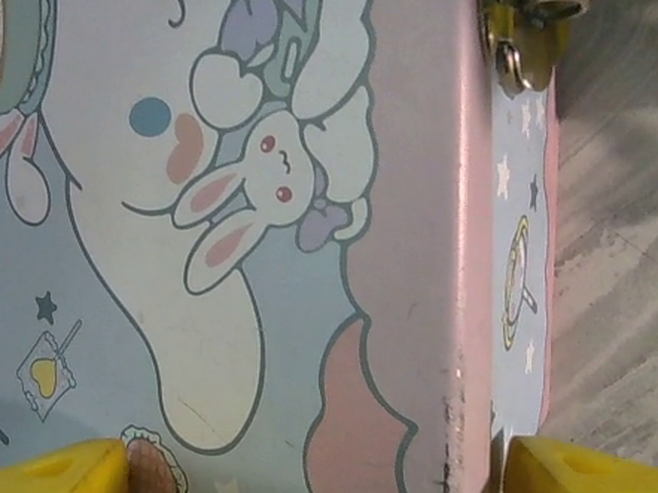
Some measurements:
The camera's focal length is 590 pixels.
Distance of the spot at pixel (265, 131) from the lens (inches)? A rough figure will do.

3

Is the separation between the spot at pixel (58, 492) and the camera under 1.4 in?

nope

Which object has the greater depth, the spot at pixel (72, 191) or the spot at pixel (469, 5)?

spot at pixel (72, 191)

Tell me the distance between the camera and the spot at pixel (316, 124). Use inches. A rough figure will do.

3

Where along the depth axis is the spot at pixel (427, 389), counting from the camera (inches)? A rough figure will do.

3

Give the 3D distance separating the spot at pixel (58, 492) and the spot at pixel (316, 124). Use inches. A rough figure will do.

2

